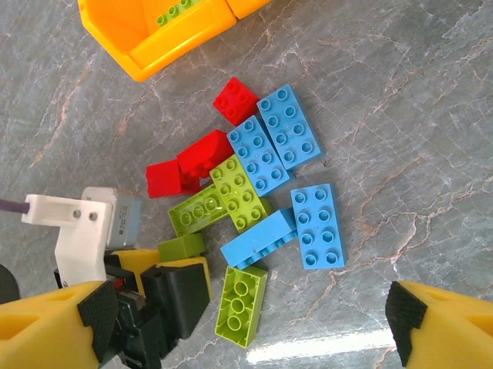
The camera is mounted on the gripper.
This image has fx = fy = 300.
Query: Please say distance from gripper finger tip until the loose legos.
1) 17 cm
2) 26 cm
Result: 1
